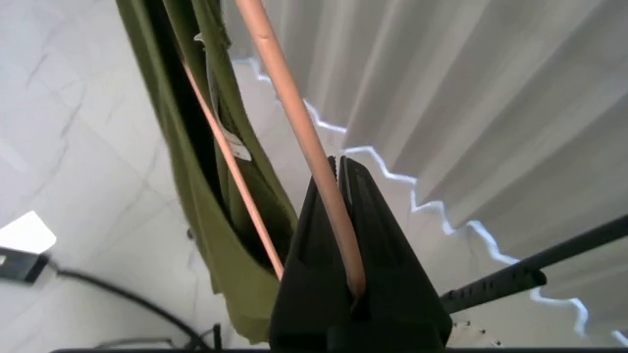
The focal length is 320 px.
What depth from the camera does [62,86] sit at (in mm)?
1491

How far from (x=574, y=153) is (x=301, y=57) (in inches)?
41.90

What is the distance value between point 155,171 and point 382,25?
1050 millimetres

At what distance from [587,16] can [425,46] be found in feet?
1.350

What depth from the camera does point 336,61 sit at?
130.6 centimetres

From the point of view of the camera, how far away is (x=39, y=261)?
3.416ft

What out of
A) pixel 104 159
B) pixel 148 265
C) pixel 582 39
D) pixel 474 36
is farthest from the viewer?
pixel 104 159

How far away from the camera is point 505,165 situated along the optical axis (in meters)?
1.065

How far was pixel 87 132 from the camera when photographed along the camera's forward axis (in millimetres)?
1375

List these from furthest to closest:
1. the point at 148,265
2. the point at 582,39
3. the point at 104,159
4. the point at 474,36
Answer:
the point at 104,159 > the point at 148,265 > the point at 474,36 > the point at 582,39

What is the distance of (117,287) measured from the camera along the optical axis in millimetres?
1056

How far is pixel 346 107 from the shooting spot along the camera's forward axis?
1.427 m

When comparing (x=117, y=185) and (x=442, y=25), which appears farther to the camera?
(x=117, y=185)

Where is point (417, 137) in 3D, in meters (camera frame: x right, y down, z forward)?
(0.412, -0.150, 1.244)

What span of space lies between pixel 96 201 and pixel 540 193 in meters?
1.611

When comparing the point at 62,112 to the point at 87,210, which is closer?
the point at 87,210

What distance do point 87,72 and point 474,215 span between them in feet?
6.257

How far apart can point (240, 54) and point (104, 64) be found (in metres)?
0.689

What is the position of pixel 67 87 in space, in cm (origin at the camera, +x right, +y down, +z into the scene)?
(-116.9, -42.0, 149.6)

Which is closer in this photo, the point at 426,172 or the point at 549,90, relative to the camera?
the point at 549,90

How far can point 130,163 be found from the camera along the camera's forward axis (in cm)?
132.8

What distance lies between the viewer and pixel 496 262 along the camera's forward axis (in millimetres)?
1315

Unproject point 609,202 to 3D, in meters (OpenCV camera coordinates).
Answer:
(0.884, 0.080, 0.932)
